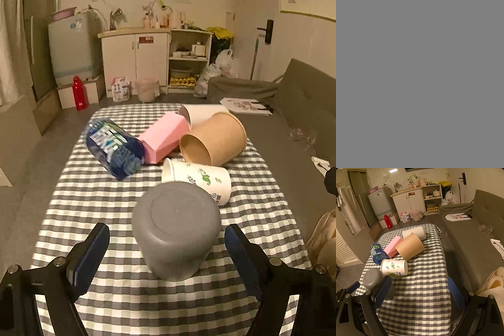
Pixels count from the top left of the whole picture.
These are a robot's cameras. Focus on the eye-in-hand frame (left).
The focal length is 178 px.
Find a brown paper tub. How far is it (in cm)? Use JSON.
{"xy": [213, 139], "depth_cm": 25.4}
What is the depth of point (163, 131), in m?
0.30
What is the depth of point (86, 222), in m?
0.23
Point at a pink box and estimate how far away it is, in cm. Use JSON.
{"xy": [164, 137], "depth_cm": 29.1}
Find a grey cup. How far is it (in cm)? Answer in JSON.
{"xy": [176, 229], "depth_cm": 11.9}
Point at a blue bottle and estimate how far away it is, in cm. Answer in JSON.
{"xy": [114, 148], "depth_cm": 24.0}
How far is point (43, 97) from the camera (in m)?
1.32
